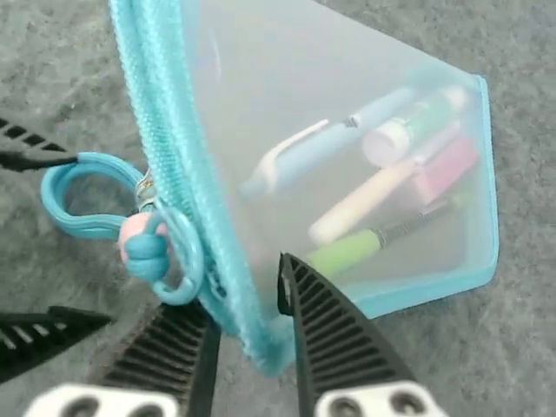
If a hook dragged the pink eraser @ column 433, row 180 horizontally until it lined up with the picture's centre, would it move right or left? Left.
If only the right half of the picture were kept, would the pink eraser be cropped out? No.
